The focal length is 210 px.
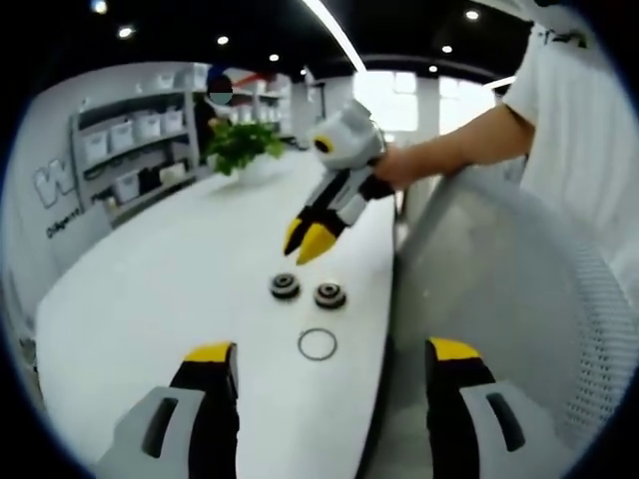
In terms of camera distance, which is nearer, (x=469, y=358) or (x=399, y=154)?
(x=469, y=358)

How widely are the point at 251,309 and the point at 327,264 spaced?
146 mm

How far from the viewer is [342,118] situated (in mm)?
205

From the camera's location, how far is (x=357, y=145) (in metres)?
0.21

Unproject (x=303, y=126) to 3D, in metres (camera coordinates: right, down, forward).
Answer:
(-0.576, -2.984, 4.706)

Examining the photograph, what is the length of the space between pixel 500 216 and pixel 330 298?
0.733 feet

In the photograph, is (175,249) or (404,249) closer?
(404,249)

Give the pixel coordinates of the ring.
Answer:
[316,343]

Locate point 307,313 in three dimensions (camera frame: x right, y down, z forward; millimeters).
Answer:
(-25, 90, 267)

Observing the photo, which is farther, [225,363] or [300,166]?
[300,166]

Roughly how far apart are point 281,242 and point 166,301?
0.841ft

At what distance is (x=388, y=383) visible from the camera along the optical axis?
0.18 metres

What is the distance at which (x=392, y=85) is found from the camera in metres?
3.79

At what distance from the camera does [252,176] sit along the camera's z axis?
842 millimetres

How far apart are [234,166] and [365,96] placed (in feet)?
15.89

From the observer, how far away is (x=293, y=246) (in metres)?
0.26

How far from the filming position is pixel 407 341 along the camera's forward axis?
219 millimetres

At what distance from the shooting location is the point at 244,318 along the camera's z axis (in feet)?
0.86
